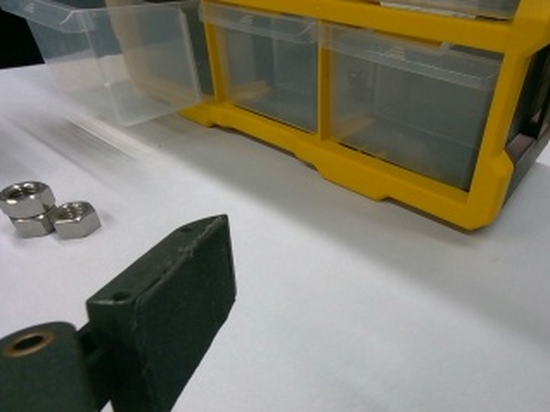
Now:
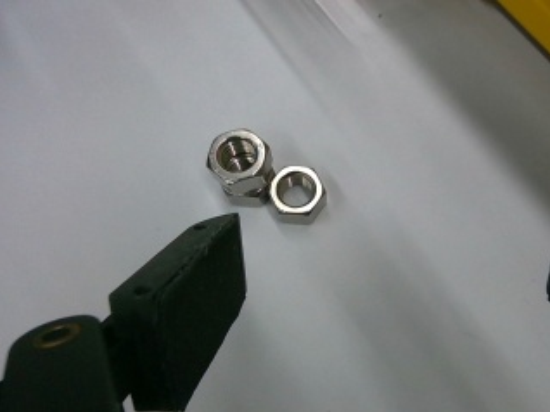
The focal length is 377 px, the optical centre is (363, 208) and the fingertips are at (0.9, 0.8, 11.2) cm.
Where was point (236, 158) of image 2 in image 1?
[20, 192]
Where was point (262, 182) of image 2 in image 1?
[41, 208]
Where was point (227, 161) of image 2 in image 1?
[12, 194]
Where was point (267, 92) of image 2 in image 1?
[67, 184]
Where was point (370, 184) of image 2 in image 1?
[139, 213]
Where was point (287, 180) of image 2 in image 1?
[66, 209]
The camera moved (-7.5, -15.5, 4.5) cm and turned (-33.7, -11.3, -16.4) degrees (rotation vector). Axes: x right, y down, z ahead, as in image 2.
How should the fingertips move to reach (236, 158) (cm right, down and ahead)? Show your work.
In image 1: (20, 192)
Lens distortion: small
Corrected for the turn = (20, 192) rotated by (33.7, 11.3, 16.4) degrees = (113, -151)
Shift in y = -151 − 158 = -309 px
Pixels from centre = -151 − 208 = -359 px
Depth = (focal length × move down − pixels from centre × move ahead) ÷ shift = (377 × (-15.5) − (-359) × 4.5) ÷ (-309) = (-5843.5 − (-1615.5)) ÷ (-309) = -4228 ÷ (-309) = 13.7 cm
Right of the camera = (x − centre x) × depth ÷ focal length = (236 − 363) × 13.7 ÷ 377 = -4.6 cm
Down from the camera = (y − centre y) × depth ÷ focal length = (158 − 208) × 13.7 ÷ 377 = -1.8 cm
Offset = (right, down, depth) − fingertips = (-4.6, -1.8, 13.7) − (0.9, 0.8, 11.2) = (-5.5, -2.6, 2.5) cm
Between the fingers? no
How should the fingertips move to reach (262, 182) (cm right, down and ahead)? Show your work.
In image 1: (41, 208)
Lens distortion: small
Corrected for the turn = (41, 208) rotated by (33.7, 11.3, 16.4) degrees = (137, -122)
Shift in y = -122 − 182 = -304 px
Pixels from centre = -122 − 208 = -330 px
Depth = (focal length × move down − pixels from centre × move ahead) ÷ shift = (377 × (-15.5) − (-330) × 4.5) ÷ (-304) = (-5843.5 − (-1485)) ÷ (-304) = -4358.5 ÷ (-304) = 14.3 cm
Right of the camera = (x − centre x) × depth ÷ focal length = (262 − 363) × 14.3 ÷ 377 = -3.8 cm
Down from the camera = (y − centre y) × depth ÷ focal length = (182 − 208) × 14.3 ÷ 377 = -1.0 cm
Offset = (right, down, depth) − fingertips = (-3.8, -1.0, 14.3) − (0.9, 0.8, 11.2) = (-4.7, -1.8, 3.1) cm
Between the fingers? no
